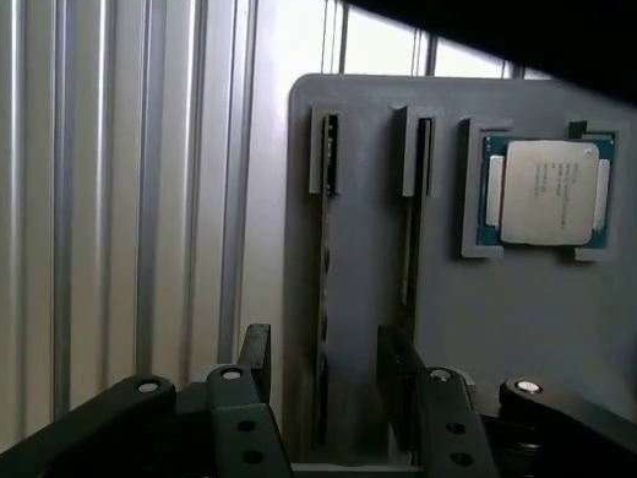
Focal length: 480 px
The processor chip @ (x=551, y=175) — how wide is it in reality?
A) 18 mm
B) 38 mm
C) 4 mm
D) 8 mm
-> B)
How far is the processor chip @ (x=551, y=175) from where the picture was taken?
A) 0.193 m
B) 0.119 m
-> A)
